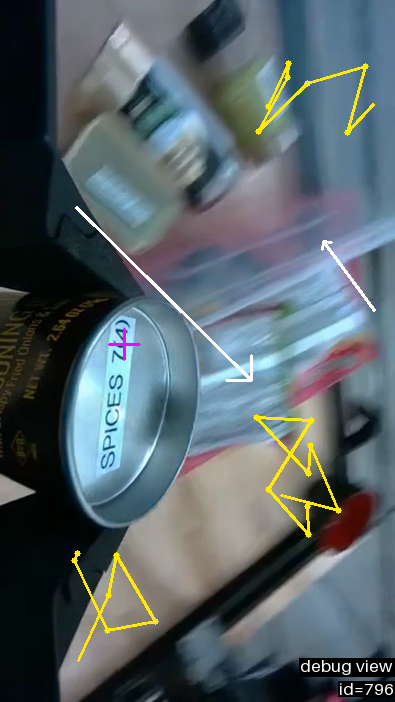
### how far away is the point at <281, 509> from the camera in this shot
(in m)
0.528 m

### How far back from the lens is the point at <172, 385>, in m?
0.101 m

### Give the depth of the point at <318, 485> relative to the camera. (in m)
0.539 m

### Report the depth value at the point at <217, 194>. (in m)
0.240 m

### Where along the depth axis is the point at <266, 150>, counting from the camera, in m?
0.284 m

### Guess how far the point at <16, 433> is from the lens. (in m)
0.067 m

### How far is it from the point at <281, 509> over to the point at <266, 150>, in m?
0.471 m

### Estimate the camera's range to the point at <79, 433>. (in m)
0.072 m

